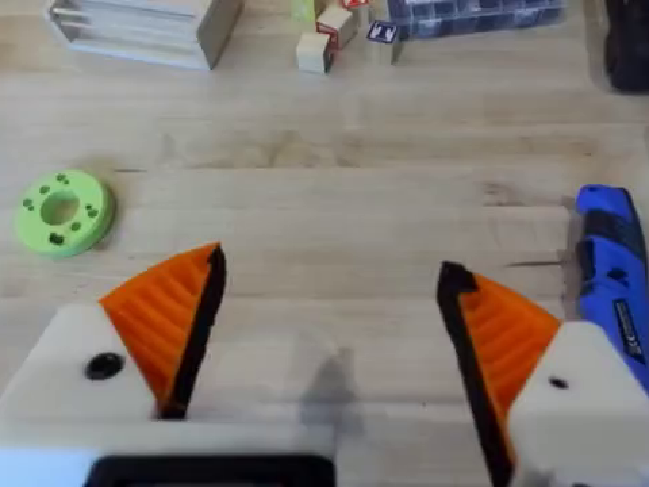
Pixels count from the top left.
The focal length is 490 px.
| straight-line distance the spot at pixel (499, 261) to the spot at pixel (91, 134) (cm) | 43.3 |
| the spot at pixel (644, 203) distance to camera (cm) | 44.8 |
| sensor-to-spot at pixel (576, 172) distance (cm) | 46.5 |
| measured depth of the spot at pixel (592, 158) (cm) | 47.0 |
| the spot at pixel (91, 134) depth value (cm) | 52.5 |
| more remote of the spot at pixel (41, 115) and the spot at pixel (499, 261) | spot at pixel (41, 115) |
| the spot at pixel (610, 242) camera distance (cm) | 39.9 |
